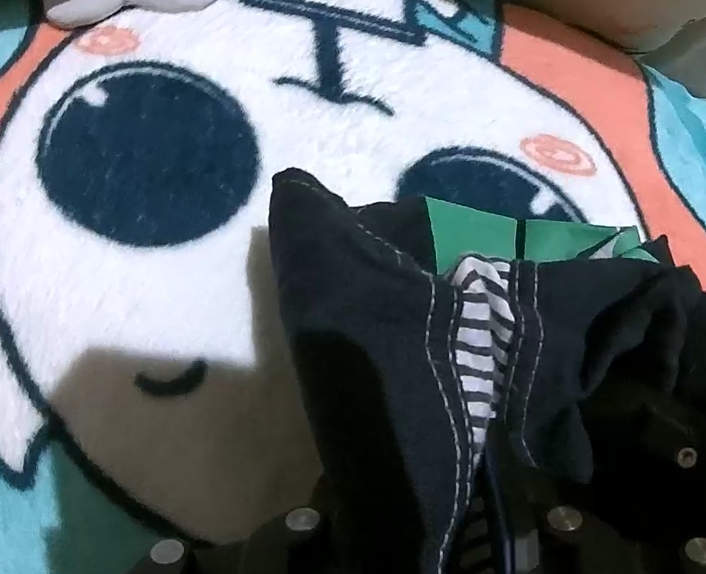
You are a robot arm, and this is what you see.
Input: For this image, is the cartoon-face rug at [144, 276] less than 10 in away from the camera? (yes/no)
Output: yes
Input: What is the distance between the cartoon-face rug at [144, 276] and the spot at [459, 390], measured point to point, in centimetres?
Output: 11.5 cm
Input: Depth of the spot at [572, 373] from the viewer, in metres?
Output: 0.111 m
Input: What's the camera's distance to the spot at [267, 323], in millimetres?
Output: 157 mm
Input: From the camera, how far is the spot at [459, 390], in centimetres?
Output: 10.1 cm
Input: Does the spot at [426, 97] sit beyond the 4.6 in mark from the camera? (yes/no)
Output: yes
